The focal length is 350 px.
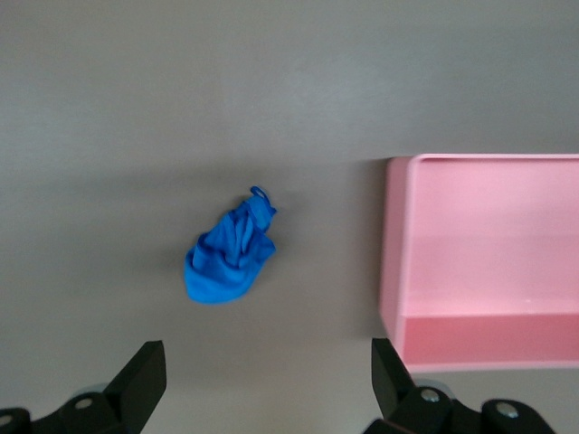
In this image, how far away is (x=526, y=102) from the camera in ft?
1.348

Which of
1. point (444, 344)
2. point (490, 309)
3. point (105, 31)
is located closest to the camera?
point (105, 31)

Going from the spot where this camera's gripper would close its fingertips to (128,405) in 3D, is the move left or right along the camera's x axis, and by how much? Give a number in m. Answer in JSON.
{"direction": "left", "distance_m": 0.044}

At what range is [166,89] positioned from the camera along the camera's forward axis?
0.397 meters

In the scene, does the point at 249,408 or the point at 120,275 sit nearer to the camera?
the point at 120,275

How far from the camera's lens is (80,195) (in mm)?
422

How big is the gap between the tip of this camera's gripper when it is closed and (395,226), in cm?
27.0

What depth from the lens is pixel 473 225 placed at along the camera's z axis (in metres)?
0.444

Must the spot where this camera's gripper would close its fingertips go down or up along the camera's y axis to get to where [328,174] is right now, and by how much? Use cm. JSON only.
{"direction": "up", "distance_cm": 11.3}

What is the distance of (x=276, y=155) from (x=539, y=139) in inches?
12.61

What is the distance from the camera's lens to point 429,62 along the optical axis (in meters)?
0.398

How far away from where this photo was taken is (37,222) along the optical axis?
1.406ft

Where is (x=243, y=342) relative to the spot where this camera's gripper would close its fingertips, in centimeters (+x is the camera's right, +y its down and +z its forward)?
(-5.4, 10.9, 31.1)

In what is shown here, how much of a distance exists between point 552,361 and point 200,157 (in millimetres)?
477

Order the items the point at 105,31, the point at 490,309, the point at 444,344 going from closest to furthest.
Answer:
the point at 105,31, the point at 444,344, the point at 490,309

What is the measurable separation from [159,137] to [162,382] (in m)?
0.328

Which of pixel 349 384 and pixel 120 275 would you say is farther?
pixel 349 384

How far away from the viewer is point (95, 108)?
1.311 ft

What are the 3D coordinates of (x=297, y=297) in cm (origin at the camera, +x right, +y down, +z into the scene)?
(0.7, 10.4, 46.1)

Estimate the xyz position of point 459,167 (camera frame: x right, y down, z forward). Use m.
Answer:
(0.205, -0.062, 0.427)

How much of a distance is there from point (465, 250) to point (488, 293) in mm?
72

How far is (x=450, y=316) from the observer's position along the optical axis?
0.475 m

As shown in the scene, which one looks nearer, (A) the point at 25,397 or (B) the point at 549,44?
(B) the point at 549,44

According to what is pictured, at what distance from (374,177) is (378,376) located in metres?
0.318

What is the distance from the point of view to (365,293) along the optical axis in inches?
18.20

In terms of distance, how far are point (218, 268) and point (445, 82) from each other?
345 millimetres

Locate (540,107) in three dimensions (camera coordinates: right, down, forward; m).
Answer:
(0.296, -0.133, 0.412)
